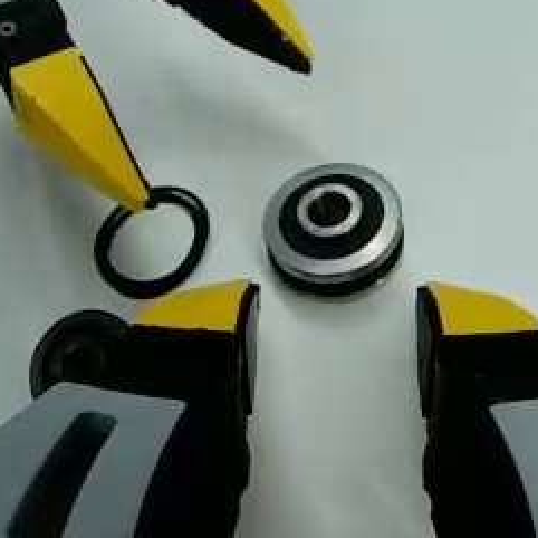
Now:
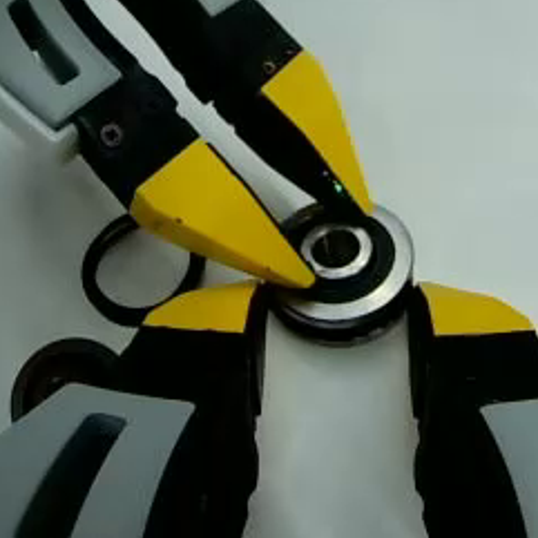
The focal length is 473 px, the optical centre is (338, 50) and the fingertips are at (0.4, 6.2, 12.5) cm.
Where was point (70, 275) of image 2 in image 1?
[84, 252]
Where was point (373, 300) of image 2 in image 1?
[365, 255]
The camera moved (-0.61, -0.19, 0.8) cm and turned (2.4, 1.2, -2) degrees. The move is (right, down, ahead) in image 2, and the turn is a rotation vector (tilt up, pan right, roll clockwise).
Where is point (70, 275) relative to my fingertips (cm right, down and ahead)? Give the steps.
Same point in image 1: (84, 252)
Lens distortion: too large to triangulate
Depth by eye ≈ 13.5 cm
Right of the camera ≈ -9.6 cm
Down from the camera ≈ 8.1 cm
Offset = (right, down, depth) - fingertips = (-9.6, 8.1, 13.5) - (0.4, 6.2, 12.5) = (-10.0, 1.9, 1.0) cm
If I closed now, would that point be between the fingertips? no
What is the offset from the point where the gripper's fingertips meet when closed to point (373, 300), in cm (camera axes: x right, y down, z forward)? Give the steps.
Same point in image 1: (365, 255)
Lens distortion: large, but it has little effect on this depth
With the camera's turn undone = (365, 255) rotated by (-2.4, -1.2, 2) degrees = (348, 279)
Parallax in x = 348 - 373 = -25 px
Pixels from centre = 348 - 338 = 10 px
Depth = (focal length * move right - pixels from centre * move ahead) / parallax = (473 * (-0.61) - 10 * 0.8) / (-25) = (-288.53 - 8) / (-25) = -296.53 / (-25) = 11.9 cm
Right of the camera ≈ 1.0 cm
Down from the camera ≈ 7.0 cm
Offset = (right, down, depth) - fingertips = (1.0, 7.0, 11.9) - (0.4, 6.2, 12.5) = (0.6, 0.8, -0.6) cm
If I closed now, would that point be between the fingertips? yes
